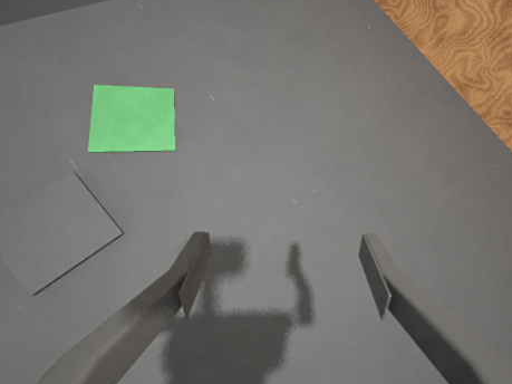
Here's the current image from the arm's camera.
From the end effector fingertips to the tile @ (x=54, y=232) it is 242 mm.
For the fingertips to be even with the tile @ (x=132, y=120), the arm must advance 189 mm.
In the camera picture, the vertical way to aim at the tile @ (x=132, y=120) is up.
